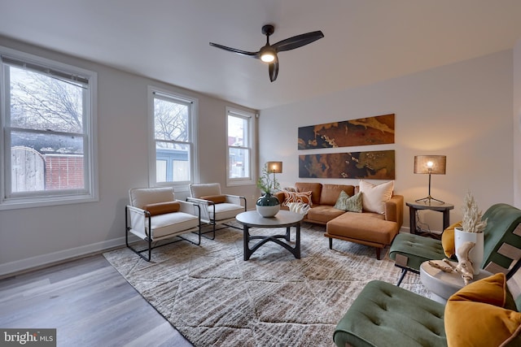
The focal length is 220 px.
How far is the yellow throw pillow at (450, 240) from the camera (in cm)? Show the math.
Edge pixels: (458, 221), (450, 258)
True size ≈ 31.0 cm
Size in pixels = √((458 - 450)² + (258 - 221)²) = 38 px
Distance = focal length · true size / size in pixels = 220 · 31.0 / 38 = 179.5 cm
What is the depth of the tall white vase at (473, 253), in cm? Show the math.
Edge pixels: (475, 232), (475, 274)
True size ≈ 25.9 cm
Size in pixels = 274 - 232 = 42 px
Distance = focal length · true size / size in pixels = 220 · 25.9 / 42 = 135.7 cm
